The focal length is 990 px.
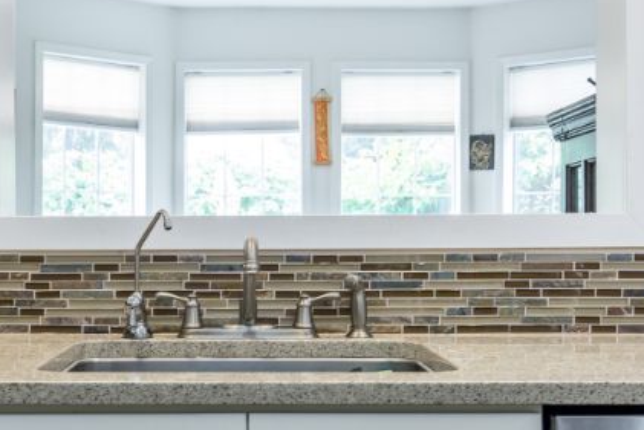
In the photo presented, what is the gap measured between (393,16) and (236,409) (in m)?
6.16

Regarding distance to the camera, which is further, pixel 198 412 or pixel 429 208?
pixel 429 208

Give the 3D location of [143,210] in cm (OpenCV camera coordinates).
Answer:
(-124, -3, 682)

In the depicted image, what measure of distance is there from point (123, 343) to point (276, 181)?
5.30 metres

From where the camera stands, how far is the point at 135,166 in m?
6.75

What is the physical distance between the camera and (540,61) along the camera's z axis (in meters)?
6.88

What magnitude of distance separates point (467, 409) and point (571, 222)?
28.3 inches

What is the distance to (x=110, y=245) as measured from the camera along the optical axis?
1.88m

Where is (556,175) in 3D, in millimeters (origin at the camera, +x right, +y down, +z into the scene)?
(1554, -256, 6754)

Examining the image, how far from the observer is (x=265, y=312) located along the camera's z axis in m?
1.89

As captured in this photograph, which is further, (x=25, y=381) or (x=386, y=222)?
(x=386, y=222)

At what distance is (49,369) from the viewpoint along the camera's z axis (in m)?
1.52

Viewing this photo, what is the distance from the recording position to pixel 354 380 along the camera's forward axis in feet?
4.17

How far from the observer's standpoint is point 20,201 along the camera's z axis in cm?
592

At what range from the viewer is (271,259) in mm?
1913

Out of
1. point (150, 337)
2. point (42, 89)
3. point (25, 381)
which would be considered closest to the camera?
point (25, 381)

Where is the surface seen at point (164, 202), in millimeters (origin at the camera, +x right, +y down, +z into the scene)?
(-1118, -83, 7021)

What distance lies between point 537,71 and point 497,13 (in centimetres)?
52

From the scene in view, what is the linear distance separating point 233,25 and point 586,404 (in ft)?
20.0

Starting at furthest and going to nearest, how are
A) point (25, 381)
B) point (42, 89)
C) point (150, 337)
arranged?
1. point (42, 89)
2. point (150, 337)
3. point (25, 381)

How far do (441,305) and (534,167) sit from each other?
5147 millimetres

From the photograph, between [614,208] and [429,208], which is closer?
[614,208]

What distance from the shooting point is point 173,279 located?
1898mm
